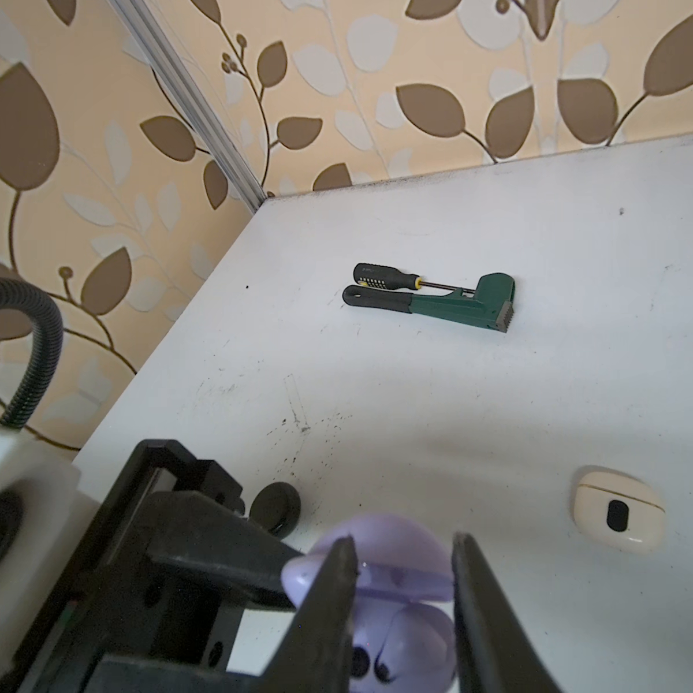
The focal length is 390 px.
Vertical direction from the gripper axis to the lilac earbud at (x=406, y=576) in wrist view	Down.
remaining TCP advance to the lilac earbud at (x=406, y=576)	0.3 inches.
